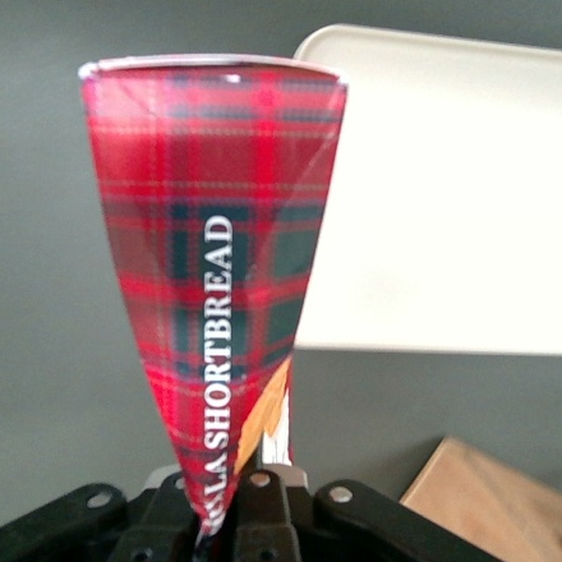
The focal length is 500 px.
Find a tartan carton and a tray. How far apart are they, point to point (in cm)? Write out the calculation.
Tartan carton: pixel (212, 261), depth: about 7.7 cm
Tray: pixel (493, 197), depth: about 43.5 cm
Offset in the image plane: about 22.0 cm
Depth offset = 43.5 - 7.7 = 35.8 cm
Total distance = sqrt(offset in the image plane^2 + depth offset^2) = sqrt(22.0^2 + 35.8^2) = 42.0 cm
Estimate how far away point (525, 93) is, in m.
0.41
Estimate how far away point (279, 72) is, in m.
0.07
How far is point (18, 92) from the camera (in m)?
0.38
